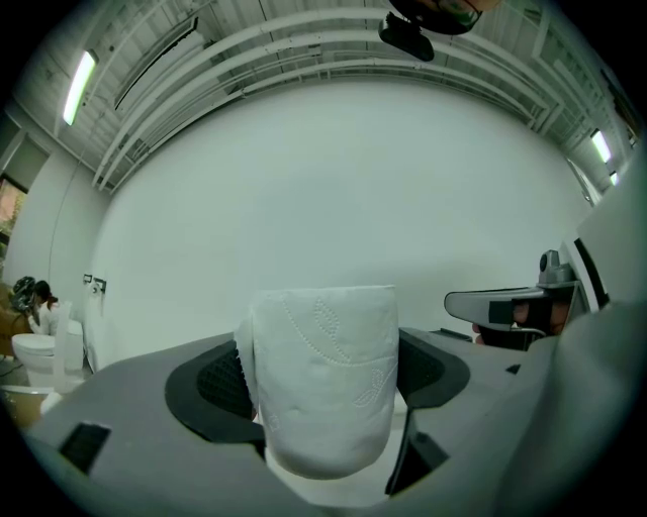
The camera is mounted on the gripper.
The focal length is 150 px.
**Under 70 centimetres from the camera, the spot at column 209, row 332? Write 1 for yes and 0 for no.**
1

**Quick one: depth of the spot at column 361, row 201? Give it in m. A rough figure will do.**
0.37

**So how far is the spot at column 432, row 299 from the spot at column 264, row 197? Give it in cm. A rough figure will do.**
51

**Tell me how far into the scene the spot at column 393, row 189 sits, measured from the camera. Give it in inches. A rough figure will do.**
14

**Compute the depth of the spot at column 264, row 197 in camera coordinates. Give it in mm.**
425

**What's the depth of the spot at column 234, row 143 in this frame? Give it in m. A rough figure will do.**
0.59

